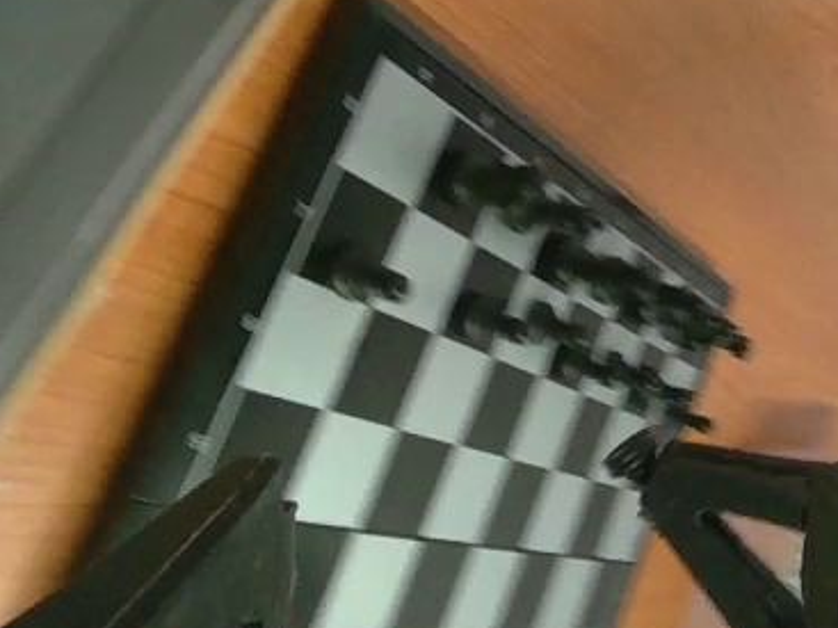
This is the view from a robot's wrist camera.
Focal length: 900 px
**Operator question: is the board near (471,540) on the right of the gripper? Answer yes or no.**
no

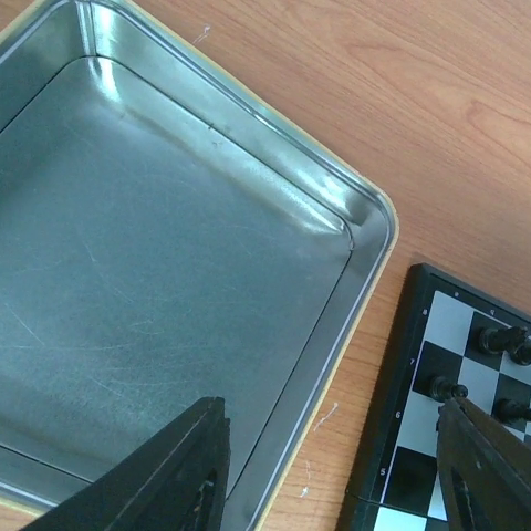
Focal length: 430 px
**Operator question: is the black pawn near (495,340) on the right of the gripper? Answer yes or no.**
yes

